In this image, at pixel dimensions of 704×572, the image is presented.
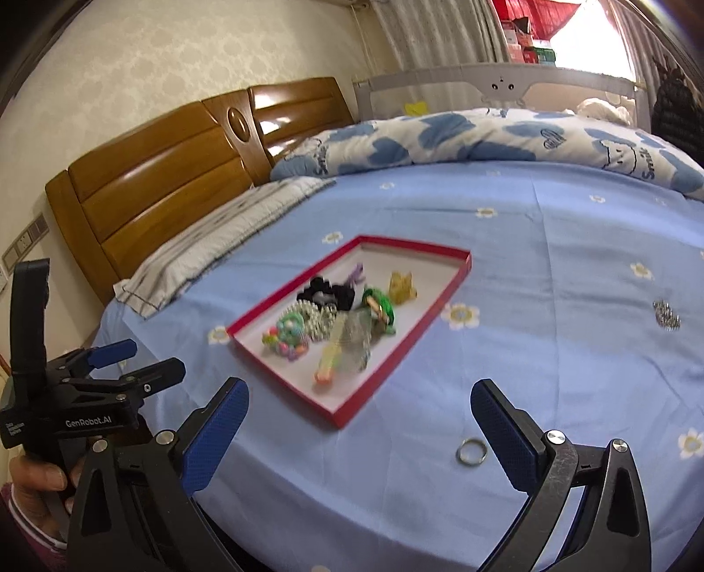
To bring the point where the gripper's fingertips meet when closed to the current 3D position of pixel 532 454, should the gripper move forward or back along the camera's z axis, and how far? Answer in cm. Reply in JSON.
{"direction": "back", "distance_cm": 7.0}

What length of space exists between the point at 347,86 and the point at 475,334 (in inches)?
78.21

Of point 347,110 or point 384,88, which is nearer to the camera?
point 384,88

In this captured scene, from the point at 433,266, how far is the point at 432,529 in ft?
1.109

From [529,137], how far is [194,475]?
3.335 feet

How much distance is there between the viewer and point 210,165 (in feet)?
2.955

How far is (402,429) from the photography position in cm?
20.3

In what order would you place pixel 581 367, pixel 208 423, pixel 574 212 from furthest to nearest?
pixel 574 212 → pixel 581 367 → pixel 208 423

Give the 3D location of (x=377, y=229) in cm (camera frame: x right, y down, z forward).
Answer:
(3.9, -14.6, 52.9)

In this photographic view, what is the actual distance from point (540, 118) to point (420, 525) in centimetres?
117.9

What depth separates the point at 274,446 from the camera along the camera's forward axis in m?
0.209

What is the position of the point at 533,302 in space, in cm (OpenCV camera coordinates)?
(21.2, 0.0, 27.9)

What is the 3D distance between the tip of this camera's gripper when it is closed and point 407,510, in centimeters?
11.4

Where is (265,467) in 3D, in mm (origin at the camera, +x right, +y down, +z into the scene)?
(-79, 142, 192)

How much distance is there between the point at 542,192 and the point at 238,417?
706mm

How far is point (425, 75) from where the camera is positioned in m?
1.172

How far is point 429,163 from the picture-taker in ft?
2.805

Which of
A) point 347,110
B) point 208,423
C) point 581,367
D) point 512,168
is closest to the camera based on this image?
point 208,423

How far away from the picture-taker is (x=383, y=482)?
0.169m

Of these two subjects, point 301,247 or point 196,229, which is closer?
point 301,247

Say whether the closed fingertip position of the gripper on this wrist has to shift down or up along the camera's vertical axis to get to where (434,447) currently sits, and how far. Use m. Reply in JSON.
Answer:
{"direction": "down", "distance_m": 0.076}

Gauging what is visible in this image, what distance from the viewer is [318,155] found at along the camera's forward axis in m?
0.955

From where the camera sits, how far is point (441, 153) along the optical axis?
81.1 centimetres

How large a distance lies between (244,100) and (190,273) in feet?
3.238

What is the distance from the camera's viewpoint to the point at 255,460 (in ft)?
0.653

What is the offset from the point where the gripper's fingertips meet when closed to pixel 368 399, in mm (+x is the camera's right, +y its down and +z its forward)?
(8, 51, 105)

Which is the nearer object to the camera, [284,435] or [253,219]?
[284,435]
